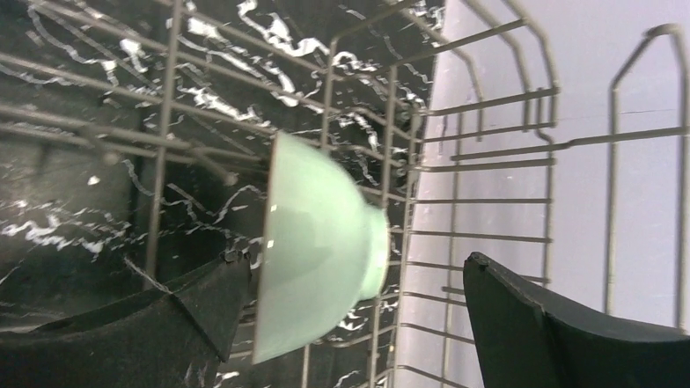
Give the along-axis distance from the fingertip plane to the dish rack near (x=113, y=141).
9.2 centimetres.
Which way is the dish rack from the fingertips, left or right, and how far?
Left 14.1 centimetres.
